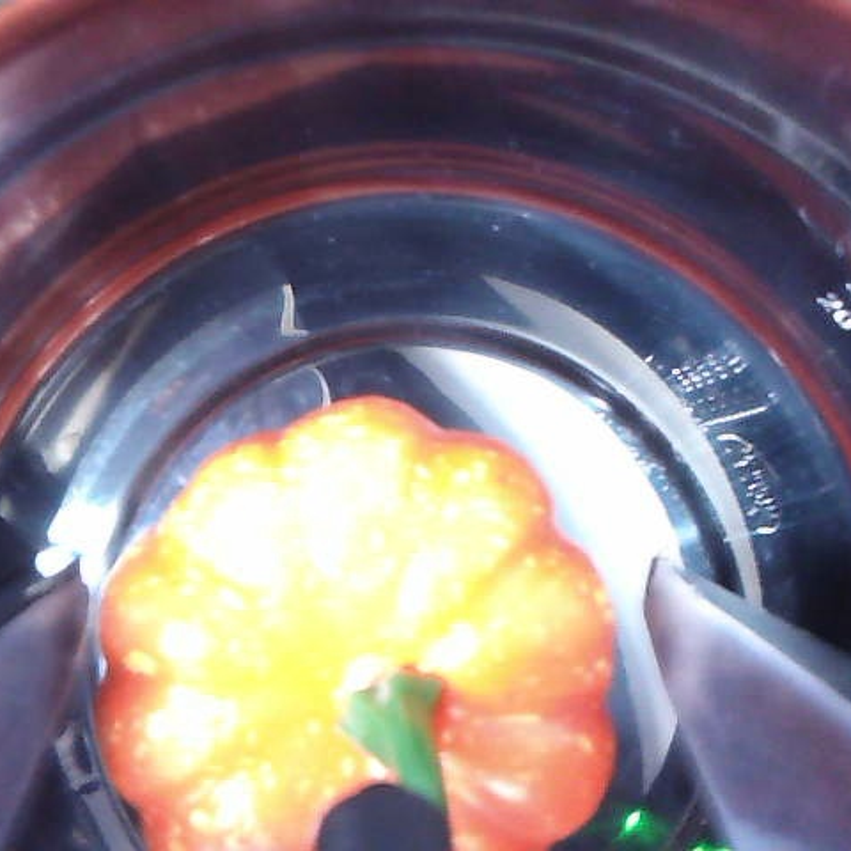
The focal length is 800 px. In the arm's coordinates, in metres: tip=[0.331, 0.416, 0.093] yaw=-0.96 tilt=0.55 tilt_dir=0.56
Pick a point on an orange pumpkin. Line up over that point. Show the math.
Orange pumpkin: pixel (320, 568)
Spot straight below the gripper: (369, 577)
Error right in the image: about -0.007 m
Error up in the image: about 0.002 m
Image right, in the arm's axes = (cos(yaw), sin(yaw)) = (cos(-0.96), sin(-0.96)) = (0.574, -0.819)
Image up, in the arm's axes = (-sin(yaw), cos(yaw)) = (0.819, 0.574)
Move = error right * image right + error up * image up = -0.007 * (0.574, -0.819) + 0.002 * (0.819, 0.574) = (-0.002, 0.007) m
Target = tip + move = (0.331, 0.416) + (-0.002, 0.007) = (0.329, 0.423) m
Distance to move = sqrt((-0.002)^2 + 0.007^2) = 0.007 m
Lined up already (within 0.02 m)? 0.007 < 0.02, so yes
